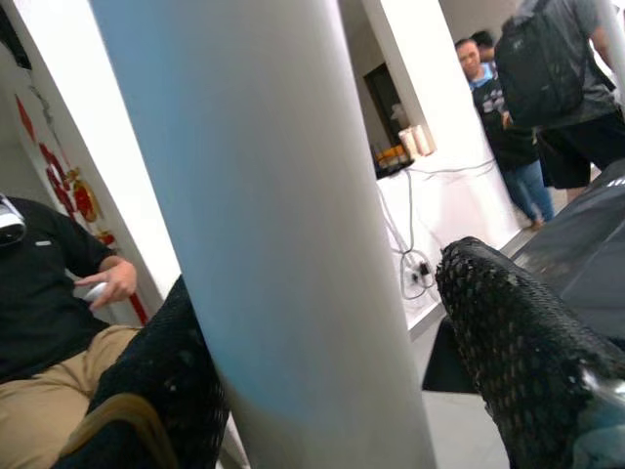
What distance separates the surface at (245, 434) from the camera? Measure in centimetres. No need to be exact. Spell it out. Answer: seven centimetres
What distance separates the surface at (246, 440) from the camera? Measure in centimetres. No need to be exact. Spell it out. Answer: seven centimetres
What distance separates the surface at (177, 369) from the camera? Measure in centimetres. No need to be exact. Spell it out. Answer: six centimetres
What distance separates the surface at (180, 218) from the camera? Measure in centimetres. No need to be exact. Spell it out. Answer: six centimetres
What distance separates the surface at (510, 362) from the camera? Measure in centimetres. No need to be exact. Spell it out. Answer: seven centimetres
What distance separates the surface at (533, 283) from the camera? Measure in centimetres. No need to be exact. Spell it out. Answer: seven centimetres
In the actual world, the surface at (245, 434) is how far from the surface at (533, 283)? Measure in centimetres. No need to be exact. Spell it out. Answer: six centimetres
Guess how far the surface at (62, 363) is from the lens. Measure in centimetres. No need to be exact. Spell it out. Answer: ninety-six centimetres
